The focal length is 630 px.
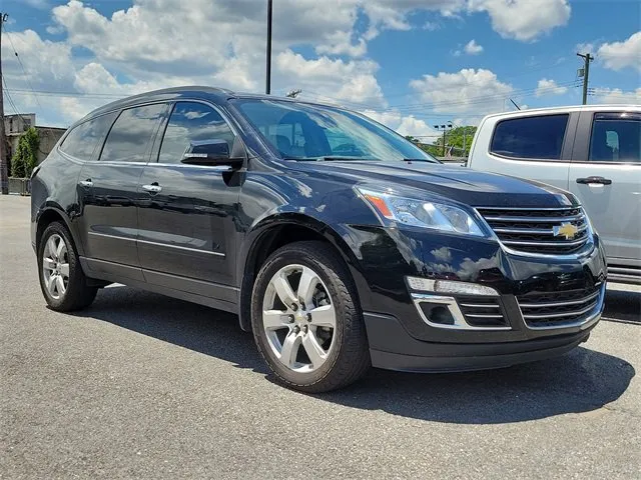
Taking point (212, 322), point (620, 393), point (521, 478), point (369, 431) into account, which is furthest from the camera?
point (212, 322)

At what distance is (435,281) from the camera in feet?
10.2

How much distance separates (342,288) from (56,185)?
11.3ft

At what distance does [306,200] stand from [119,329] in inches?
91.1

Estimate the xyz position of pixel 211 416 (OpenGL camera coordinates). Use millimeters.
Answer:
(-549, -893, -3176)

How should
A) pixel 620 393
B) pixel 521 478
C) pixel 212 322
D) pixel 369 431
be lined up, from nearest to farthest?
pixel 521 478 < pixel 369 431 < pixel 620 393 < pixel 212 322

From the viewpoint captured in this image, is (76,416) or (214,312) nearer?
(76,416)

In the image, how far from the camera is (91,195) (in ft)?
16.8

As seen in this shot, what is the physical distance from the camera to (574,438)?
294cm

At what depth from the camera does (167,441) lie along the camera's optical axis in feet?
9.42

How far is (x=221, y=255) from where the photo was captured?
4020 millimetres

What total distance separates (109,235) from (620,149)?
4.60m

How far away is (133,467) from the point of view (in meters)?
2.62

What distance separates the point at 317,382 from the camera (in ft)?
11.2

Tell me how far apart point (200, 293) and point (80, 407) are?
1.18m

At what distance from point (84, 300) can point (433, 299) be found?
11.6 ft

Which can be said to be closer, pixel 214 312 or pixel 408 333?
pixel 408 333

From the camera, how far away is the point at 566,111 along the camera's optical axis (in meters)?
6.18

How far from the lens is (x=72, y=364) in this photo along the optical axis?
4.02m

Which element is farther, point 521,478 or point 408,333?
point 408,333

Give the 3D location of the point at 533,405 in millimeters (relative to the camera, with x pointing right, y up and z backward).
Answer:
(1138, -887, -3363)

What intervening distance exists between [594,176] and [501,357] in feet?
10.8

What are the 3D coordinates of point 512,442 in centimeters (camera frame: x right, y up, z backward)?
(88, -93, -289)
